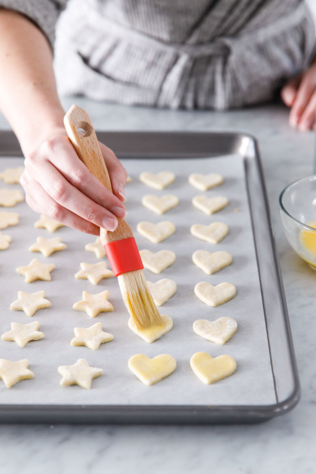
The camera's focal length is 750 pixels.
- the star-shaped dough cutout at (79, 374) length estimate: 3.5 centimetres
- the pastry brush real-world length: 20.1 centimetres
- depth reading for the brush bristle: 65.4 centimetres
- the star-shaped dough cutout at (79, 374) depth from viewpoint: 60.6 centimetres
